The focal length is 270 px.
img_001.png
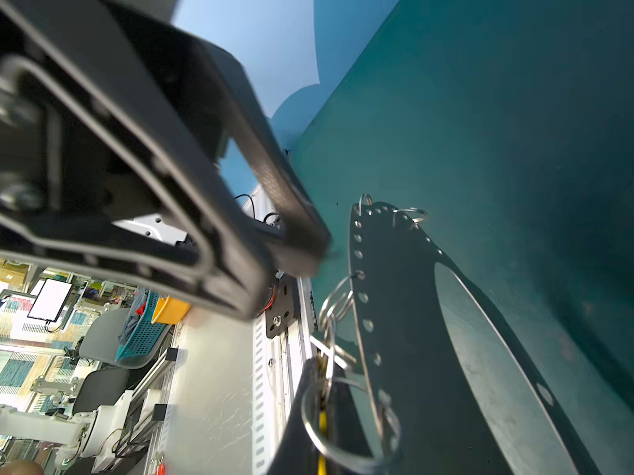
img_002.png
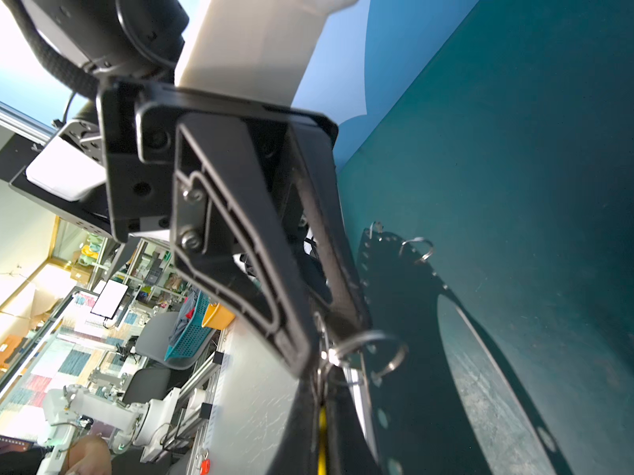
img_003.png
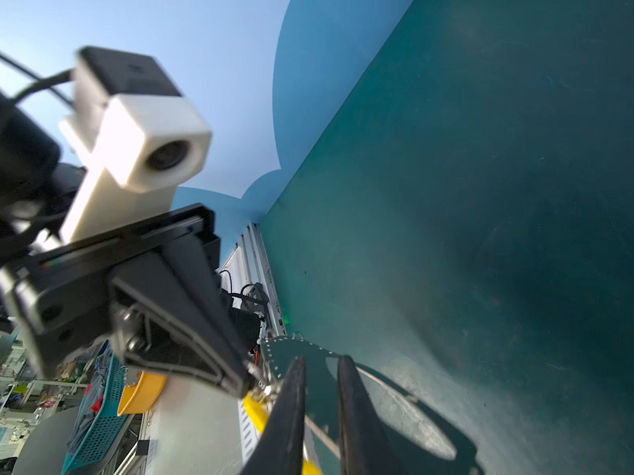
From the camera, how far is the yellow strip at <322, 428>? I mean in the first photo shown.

Around 7.2 cm.

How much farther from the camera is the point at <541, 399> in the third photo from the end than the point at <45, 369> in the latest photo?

3.2 cm.

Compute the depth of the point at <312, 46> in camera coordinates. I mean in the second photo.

Around 10.8 cm.

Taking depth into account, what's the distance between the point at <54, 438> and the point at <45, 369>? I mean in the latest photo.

Around 148.1 cm.

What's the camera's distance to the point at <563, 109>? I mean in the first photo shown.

Around 19.0 cm.

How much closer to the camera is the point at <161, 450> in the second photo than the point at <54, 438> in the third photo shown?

29.0 cm.

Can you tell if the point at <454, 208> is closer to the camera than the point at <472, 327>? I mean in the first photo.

No.

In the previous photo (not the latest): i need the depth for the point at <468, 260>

Around 27.3 cm.

